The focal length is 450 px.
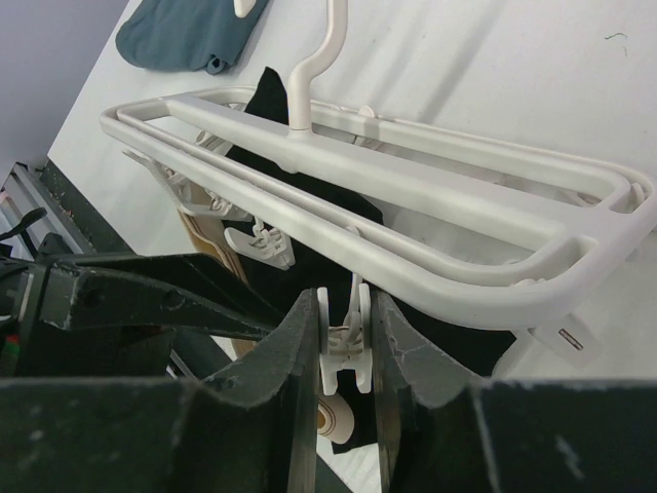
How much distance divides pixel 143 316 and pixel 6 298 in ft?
0.215

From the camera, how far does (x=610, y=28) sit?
0.247 m

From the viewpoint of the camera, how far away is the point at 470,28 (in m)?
0.299

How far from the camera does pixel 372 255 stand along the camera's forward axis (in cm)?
14.4

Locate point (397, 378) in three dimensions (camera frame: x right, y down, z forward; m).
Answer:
(0.012, 0.023, 0.076)

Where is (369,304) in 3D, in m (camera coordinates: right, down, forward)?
(0.013, 0.018, 0.139)

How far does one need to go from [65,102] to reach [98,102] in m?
0.151

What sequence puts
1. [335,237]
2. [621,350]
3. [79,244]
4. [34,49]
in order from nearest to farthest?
1. [335,237]
2. [621,350]
3. [79,244]
4. [34,49]

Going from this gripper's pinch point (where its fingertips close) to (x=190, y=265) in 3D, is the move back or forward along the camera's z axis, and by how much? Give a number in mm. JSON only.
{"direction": "forward", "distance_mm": 73}

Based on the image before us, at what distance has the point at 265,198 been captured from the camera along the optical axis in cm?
18.9

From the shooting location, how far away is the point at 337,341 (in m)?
0.144

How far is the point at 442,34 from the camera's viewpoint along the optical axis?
0.311 meters

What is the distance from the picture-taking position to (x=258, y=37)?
42.8 centimetres

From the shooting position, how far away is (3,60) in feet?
2.023

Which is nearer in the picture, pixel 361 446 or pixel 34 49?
pixel 361 446

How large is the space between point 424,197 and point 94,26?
680mm

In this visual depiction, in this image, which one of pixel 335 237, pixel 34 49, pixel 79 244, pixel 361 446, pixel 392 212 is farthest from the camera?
pixel 34 49

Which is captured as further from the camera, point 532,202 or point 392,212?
point 392,212

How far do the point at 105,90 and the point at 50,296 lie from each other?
1.656 ft

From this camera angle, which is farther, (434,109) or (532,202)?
(434,109)

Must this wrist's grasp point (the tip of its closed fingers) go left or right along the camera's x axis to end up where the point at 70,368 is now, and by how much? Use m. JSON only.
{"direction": "left", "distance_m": 0.106}

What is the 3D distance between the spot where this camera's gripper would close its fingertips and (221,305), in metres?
0.075

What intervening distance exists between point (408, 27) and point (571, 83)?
5.25 inches

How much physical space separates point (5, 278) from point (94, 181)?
368 millimetres

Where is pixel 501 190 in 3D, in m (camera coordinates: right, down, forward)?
(0.069, -0.022, 0.174)

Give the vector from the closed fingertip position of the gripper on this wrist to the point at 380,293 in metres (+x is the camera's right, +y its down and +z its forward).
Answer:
(0.010, -0.003, -0.013)

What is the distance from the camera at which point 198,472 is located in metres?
0.035
